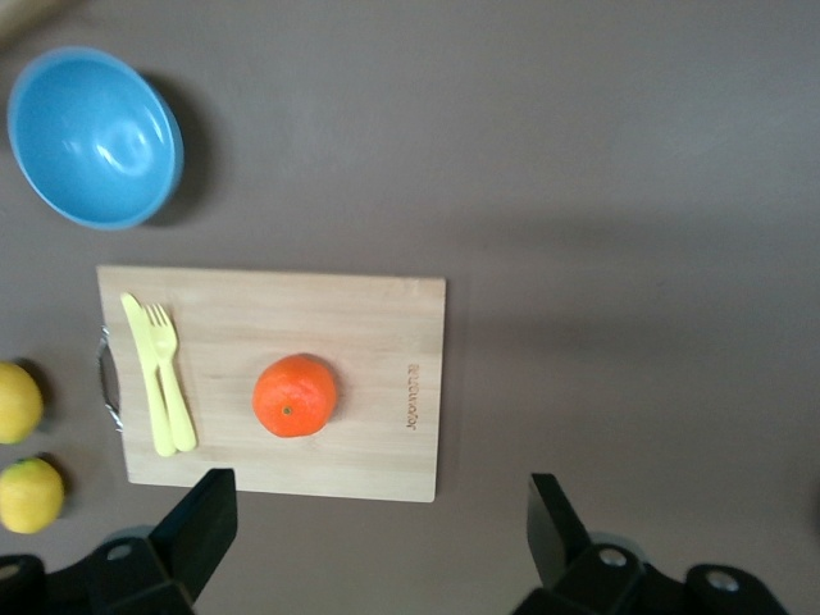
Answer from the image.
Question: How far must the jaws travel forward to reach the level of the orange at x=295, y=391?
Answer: It's 26.9 centimeters.

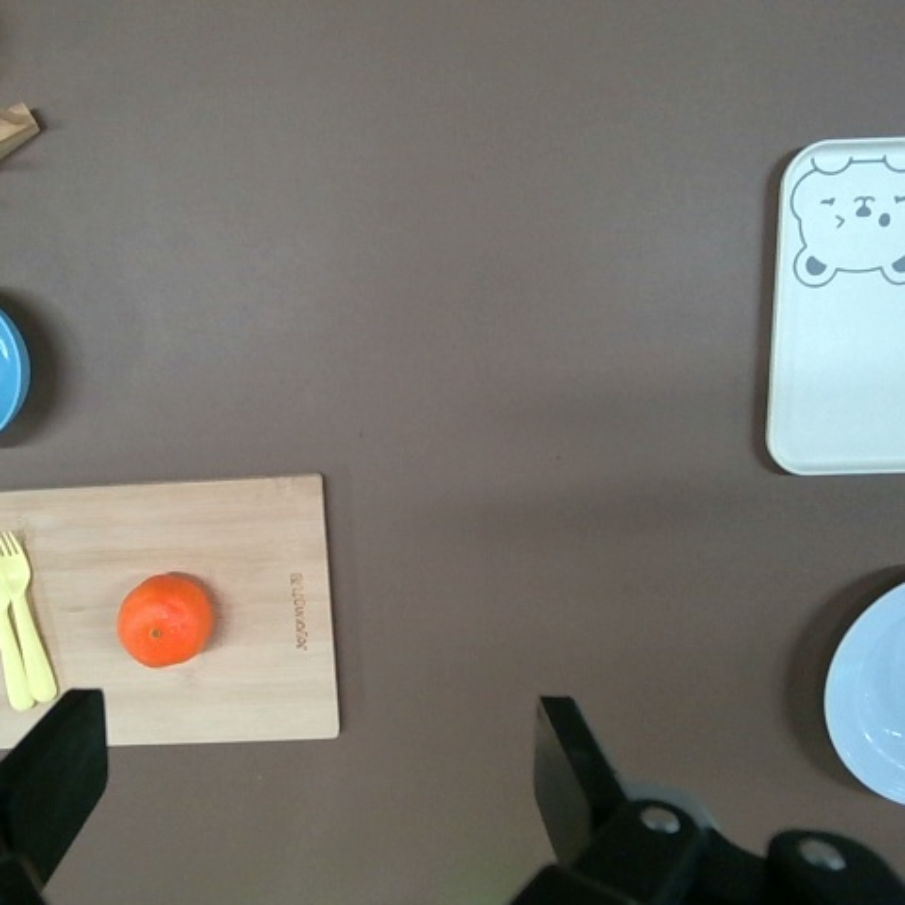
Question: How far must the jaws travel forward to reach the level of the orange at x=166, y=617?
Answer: It's 40.7 centimeters.

